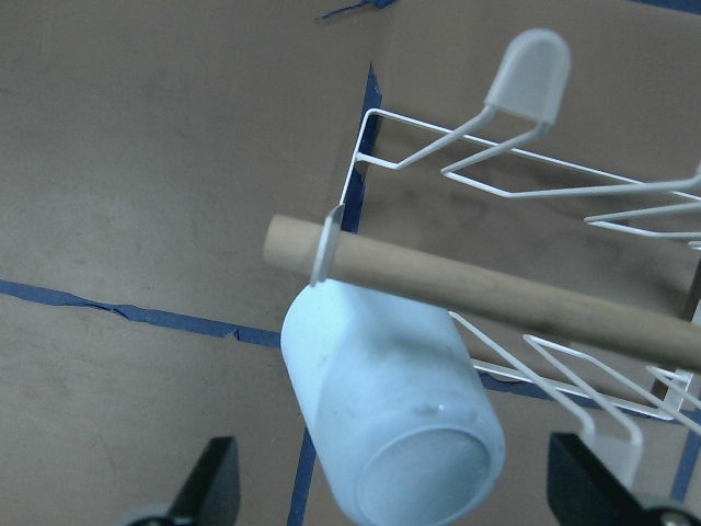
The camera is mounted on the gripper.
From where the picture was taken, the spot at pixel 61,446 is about 33.1cm away.
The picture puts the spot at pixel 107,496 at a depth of 33.5cm.
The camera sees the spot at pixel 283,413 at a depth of 32.5cm.
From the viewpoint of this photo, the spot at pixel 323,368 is 17.7cm away.
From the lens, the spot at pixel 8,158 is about 30.7cm away.
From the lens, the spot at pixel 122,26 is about 29.5cm away.
